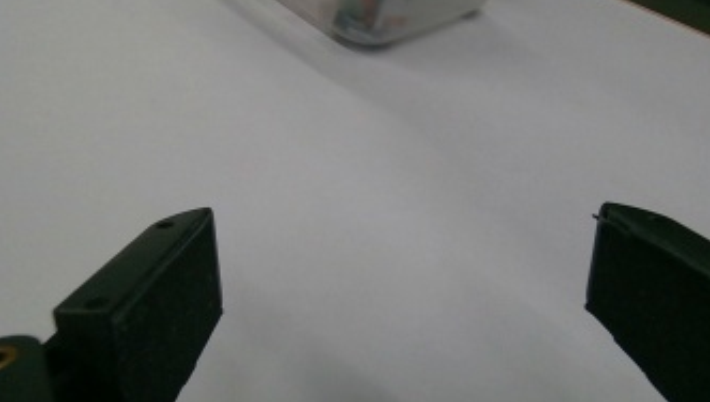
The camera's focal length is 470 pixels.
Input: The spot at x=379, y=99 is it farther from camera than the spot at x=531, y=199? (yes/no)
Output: Yes
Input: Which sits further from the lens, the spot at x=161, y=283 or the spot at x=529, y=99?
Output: The spot at x=529, y=99
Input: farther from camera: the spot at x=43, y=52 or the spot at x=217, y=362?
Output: The spot at x=43, y=52
